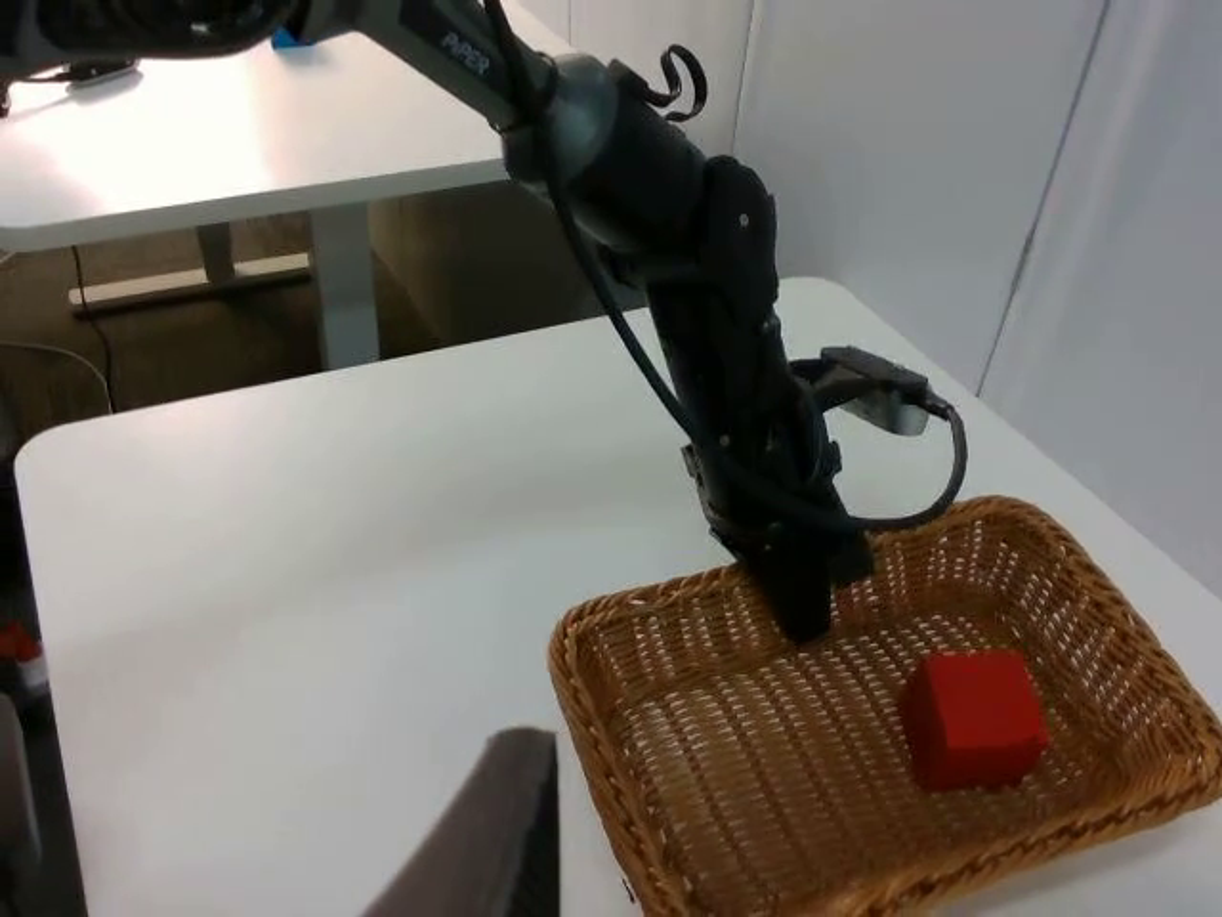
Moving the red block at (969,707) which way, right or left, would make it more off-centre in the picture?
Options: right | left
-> right
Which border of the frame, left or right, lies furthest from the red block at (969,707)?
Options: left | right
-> left
